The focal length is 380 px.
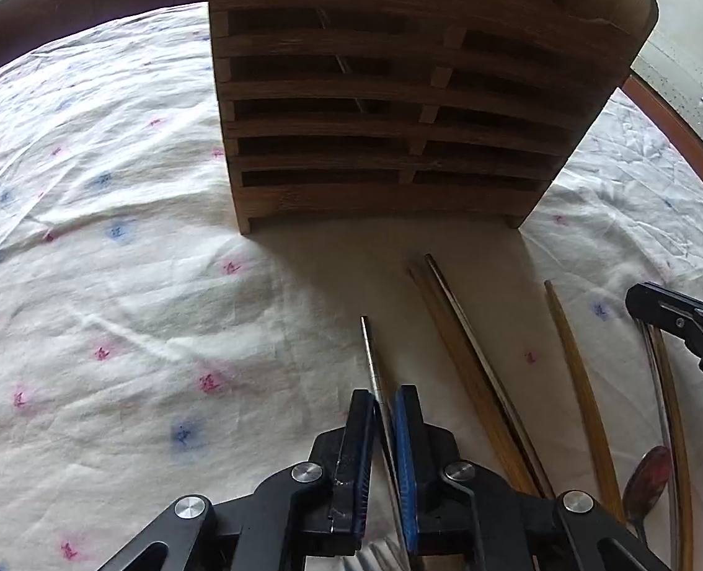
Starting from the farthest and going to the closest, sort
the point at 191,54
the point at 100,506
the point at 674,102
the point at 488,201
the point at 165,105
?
the point at 674,102
the point at 191,54
the point at 165,105
the point at 488,201
the point at 100,506

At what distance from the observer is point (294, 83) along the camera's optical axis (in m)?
0.104

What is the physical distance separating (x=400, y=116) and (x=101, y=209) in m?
0.143

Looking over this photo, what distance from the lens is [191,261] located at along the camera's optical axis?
146 mm

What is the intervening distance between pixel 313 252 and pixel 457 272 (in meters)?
0.062

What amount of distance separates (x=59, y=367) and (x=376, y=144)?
5.83 inches

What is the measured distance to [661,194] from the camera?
0.235 m

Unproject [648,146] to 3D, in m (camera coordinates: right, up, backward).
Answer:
(0.293, 0.146, -0.279)

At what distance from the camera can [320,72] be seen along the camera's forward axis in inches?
4.07

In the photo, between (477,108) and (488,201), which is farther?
(488,201)

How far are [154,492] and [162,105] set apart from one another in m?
0.213

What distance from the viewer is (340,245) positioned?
6.29 inches

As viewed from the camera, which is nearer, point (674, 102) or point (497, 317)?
point (497, 317)

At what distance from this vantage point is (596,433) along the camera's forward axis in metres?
0.127

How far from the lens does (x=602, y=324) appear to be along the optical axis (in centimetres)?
15.8

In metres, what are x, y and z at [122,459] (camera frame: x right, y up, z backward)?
(-0.079, -0.057, -0.103)

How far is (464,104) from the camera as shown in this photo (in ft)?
0.387

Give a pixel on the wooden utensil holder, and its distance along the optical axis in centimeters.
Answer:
(398, 100), 11.4 centimeters
